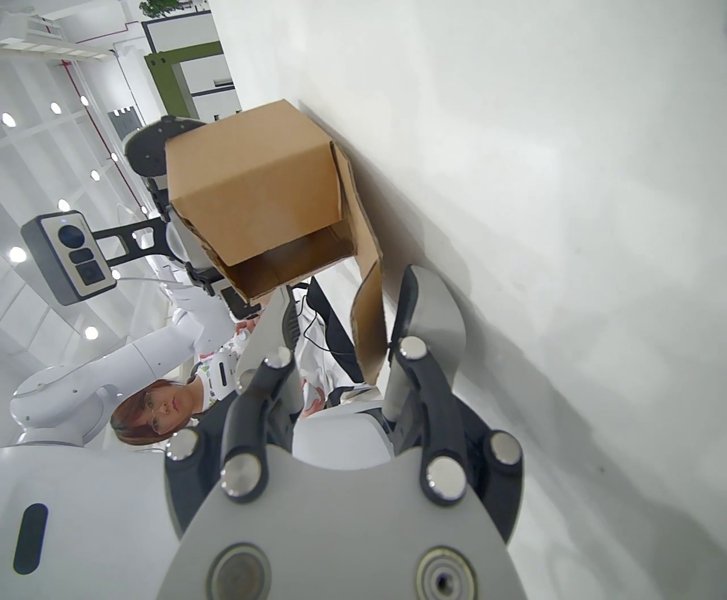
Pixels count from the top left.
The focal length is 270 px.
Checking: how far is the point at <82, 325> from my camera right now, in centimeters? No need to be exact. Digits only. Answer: 401
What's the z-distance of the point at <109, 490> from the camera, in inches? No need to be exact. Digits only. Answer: 12
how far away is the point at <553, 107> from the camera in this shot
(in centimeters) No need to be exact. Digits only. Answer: 4
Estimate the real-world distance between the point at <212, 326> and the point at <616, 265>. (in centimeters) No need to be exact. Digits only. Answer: 60
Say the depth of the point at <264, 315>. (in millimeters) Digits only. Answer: 109
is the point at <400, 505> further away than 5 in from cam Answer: No
